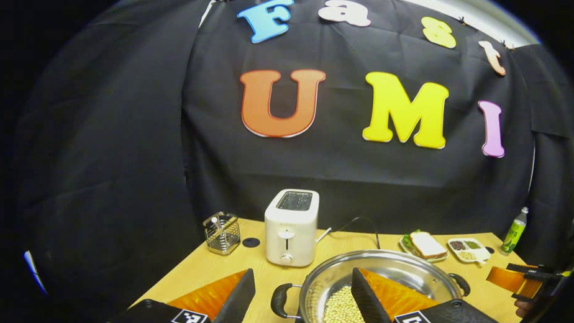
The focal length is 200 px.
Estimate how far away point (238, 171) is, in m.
0.69
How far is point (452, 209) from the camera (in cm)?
65.9
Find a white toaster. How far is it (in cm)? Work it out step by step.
Position in the image: (291, 227)
Edges: (265, 226), (316, 229)
Size in pixels = sqrt((316 - 265)**2 + (229 - 226)**2) = 51 px
True size ~ 11.3 cm
Distance = focal length * true size / size in pixels = 200 * 11.3 / 51 = 44.3 cm
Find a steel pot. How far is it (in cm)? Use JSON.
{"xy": [344, 279], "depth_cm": 32.1}
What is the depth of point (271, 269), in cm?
43.0
